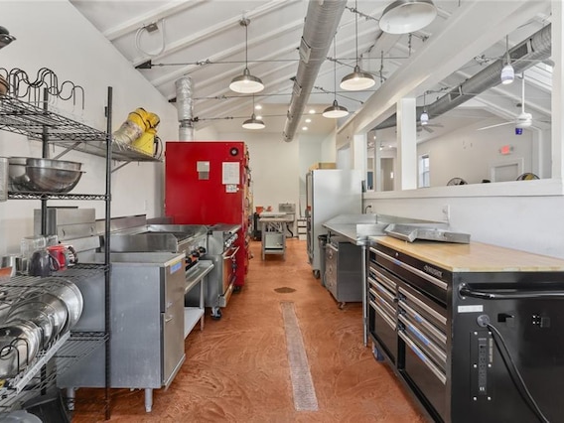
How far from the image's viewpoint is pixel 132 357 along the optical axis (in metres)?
1.84

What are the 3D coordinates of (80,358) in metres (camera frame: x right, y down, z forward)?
(-1.12, 0.82, 1.74)

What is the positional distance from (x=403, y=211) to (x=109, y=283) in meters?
3.32

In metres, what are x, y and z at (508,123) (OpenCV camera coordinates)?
(4.75, -1.84, 6.67)

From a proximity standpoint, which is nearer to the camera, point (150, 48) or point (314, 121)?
point (150, 48)

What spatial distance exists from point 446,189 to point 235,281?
289 centimetres

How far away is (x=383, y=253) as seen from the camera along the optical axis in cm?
230

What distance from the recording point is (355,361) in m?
2.53

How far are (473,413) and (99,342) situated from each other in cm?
195

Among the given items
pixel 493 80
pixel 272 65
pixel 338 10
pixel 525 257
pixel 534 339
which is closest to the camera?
pixel 534 339

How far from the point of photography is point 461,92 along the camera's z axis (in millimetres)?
4950

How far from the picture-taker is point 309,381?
2254 millimetres

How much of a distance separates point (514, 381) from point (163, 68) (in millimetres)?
4468

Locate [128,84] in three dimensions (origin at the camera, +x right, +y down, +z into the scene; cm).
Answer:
(-170, -140, 348)

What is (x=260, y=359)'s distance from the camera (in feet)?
8.38

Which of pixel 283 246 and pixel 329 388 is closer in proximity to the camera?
pixel 329 388

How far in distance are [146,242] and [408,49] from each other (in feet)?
20.0

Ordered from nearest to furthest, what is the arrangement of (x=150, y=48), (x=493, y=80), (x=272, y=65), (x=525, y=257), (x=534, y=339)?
(x=534, y=339) < (x=525, y=257) < (x=150, y=48) < (x=493, y=80) < (x=272, y=65)

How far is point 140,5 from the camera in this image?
9.21 ft

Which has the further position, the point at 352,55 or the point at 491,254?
the point at 352,55

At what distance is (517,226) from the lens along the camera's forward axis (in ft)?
6.75

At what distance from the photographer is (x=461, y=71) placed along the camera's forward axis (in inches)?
225

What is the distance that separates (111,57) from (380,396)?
3.75m
